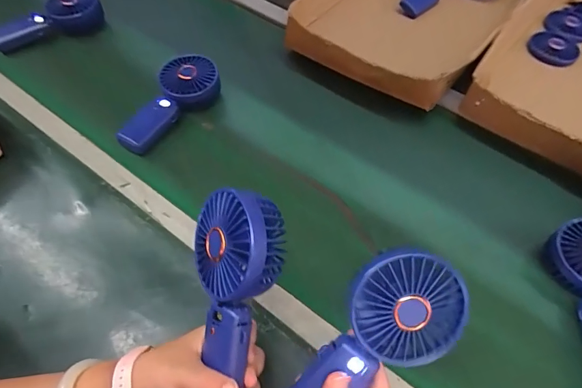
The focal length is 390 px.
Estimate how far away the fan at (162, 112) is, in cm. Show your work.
Edges: (117, 139), (216, 65)
True span ≈ 18.3 cm
Span in pixels = √((216 - 117)² + (139 - 65)²) = 124 px
Depth = focal length · true span / span in pixels = 390 · 18.3 / 124 = 57.6 cm
